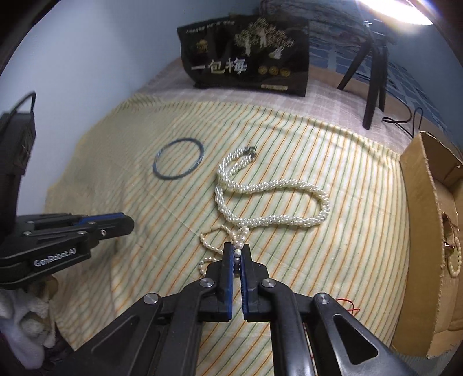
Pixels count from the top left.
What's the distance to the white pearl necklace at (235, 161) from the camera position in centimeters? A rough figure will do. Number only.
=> 20
